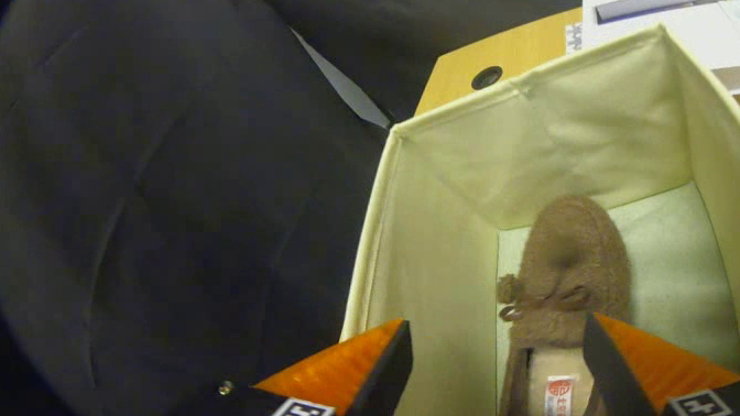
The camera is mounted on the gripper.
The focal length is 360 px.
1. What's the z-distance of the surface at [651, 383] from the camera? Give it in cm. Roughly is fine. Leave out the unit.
7
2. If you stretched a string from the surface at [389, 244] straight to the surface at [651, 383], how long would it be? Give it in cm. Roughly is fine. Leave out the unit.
16
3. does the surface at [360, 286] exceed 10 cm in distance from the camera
Yes.
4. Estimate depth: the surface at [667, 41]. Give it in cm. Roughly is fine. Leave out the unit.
12
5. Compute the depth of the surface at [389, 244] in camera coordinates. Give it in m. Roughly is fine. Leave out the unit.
0.21
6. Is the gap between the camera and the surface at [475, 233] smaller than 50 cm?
Yes.
